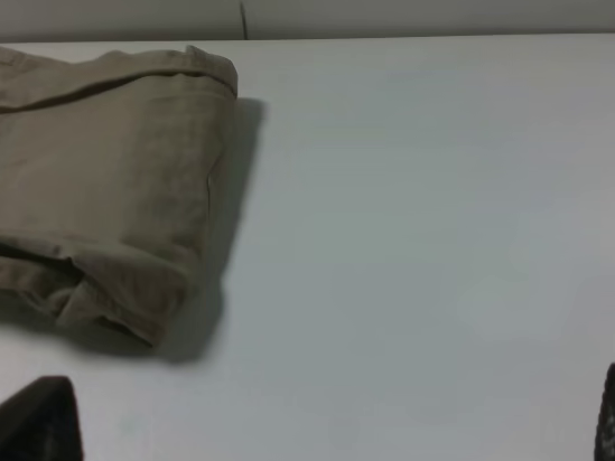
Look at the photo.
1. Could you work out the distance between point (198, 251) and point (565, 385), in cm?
About 23.2 cm
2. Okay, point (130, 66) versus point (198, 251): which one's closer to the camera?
Point (198, 251)
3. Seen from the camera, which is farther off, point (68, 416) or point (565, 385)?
Point (565, 385)
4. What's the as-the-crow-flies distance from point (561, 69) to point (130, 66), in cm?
About 37.2 cm
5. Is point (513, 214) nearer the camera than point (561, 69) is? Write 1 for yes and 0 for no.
1
